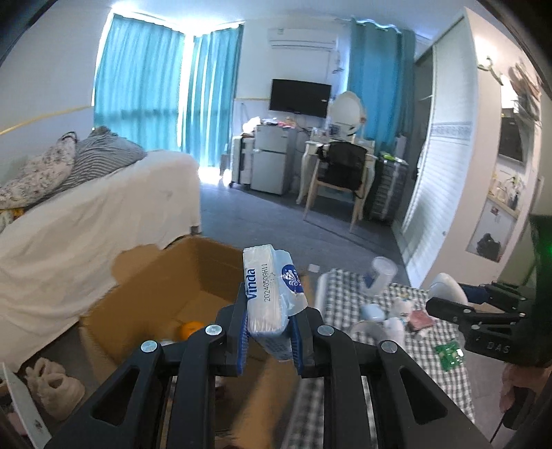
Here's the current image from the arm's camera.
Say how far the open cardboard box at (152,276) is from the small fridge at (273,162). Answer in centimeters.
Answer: Around 220.7 centimeters
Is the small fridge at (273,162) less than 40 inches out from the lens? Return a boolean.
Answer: False
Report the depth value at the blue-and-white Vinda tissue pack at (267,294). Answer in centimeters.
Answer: Around 10.1 centimeters
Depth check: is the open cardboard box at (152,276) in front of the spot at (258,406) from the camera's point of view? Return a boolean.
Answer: False
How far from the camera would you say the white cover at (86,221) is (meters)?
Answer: Around 0.672 meters
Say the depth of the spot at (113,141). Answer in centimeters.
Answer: Around 108.1 centimeters
